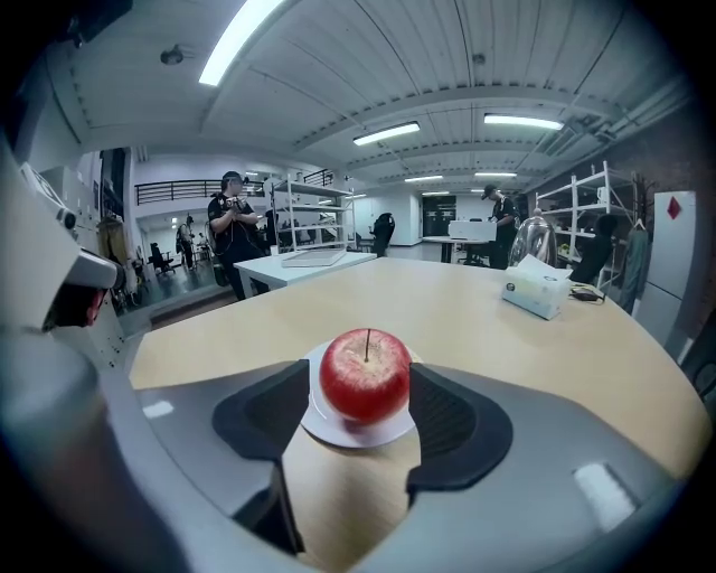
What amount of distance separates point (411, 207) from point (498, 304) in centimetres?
488.4

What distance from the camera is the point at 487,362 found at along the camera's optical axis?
17.5 cm

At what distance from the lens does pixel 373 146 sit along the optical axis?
3188 millimetres

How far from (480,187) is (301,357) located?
6130 mm

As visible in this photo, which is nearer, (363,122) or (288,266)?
(288,266)

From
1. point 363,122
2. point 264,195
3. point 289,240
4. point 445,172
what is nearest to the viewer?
point 363,122

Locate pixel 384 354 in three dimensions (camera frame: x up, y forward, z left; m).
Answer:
(-0.054, 0.116, -0.019)

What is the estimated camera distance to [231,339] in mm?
251

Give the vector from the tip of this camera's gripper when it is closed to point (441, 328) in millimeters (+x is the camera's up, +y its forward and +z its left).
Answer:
(-29, 154, -146)

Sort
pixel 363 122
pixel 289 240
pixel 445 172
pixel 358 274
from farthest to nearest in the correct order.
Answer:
pixel 445 172
pixel 289 240
pixel 363 122
pixel 358 274

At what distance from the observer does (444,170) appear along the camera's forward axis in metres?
4.213

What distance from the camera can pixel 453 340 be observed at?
0.226m

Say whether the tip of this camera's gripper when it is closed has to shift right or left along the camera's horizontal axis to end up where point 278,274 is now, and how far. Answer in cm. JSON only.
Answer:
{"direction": "left", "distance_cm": 32.1}

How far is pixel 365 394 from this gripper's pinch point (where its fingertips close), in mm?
25

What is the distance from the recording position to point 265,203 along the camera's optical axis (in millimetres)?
6530

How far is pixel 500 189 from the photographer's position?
4.009 metres

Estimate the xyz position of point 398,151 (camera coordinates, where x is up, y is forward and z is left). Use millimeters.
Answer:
(3101, 3455, -976)

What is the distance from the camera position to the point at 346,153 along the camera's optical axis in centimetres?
355.2

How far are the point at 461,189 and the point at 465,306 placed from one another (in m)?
5.647

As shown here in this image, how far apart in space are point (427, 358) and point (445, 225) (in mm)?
5330

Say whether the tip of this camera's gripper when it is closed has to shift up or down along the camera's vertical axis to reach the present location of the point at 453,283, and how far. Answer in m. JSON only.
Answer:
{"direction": "up", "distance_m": 0.042}

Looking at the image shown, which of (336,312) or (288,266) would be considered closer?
(336,312)

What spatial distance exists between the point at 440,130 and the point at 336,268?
142.60 inches

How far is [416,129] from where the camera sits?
6.427ft

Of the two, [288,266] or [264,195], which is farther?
[264,195]

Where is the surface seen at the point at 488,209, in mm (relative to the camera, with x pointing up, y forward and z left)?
(2072, 4064, -3840)

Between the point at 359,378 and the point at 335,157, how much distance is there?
4.816 m
